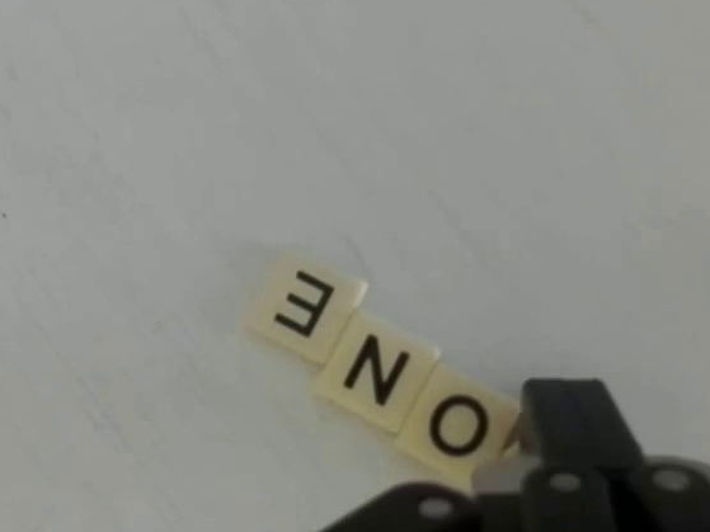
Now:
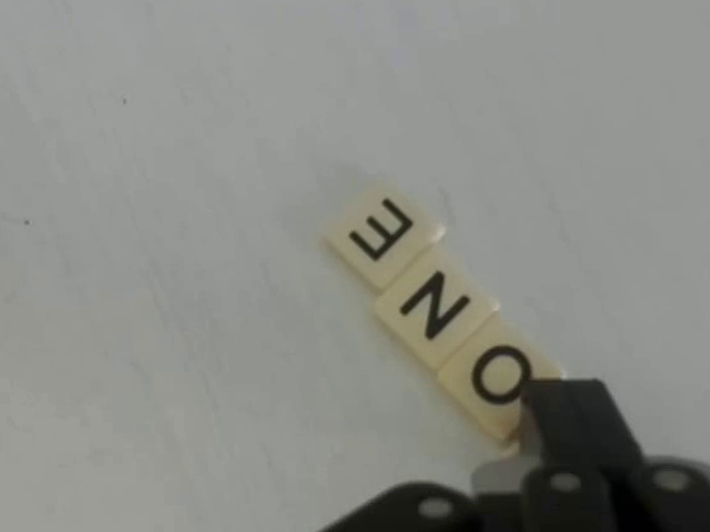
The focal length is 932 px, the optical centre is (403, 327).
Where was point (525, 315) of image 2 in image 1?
[468, 359]
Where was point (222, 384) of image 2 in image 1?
[183, 489]
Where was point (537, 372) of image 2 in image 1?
[494, 413]
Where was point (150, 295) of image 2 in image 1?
[88, 417]
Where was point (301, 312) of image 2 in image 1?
[243, 401]
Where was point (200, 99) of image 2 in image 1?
[86, 206]
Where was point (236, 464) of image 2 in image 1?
out of view
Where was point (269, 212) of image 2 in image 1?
[186, 307]
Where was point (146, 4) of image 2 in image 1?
[5, 117]
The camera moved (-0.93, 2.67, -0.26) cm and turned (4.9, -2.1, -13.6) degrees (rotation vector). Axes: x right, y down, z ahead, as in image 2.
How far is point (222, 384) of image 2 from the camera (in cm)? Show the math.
Same point in image 1: (183, 489)
Lens distortion: small
With the camera's turn undone = (183, 489) rotated by (-4.9, 2.1, 13.6) degrees = (174, 517)
Parallax in y = 517 − 384 = 133 px
Pixels from centre = 517 − 327 = 190 px
Depth = (focal length × move down − pixels from centre × move ahead) ÷ parallax = (932 × 2.67 − 190 × (-0.26)) ÷ 133 = (2488.44 − (-49.4)) ÷ 133 = 2537.84 ÷ 133 = 19.1 cm
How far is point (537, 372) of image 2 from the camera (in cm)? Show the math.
Same point in image 1: (494, 413)
Lens distortion: small
With the camera's turn undone = (494, 413) rotated by (-4.9, 2.1, 13.6) degrees = (497, 517)
Parallax in y = 517 − 372 = 145 px
Pixels from centre = 517 − 327 = 190 px
Depth = (focal length × move down − pixels from centre × move ahead) ÷ parallax = (932 × 2.67 − 190 × (-0.26)) ÷ 145 = (2488.44 − (-49.4)) ÷ 145 = 2537.84 ÷ 145 = 17.5 cm
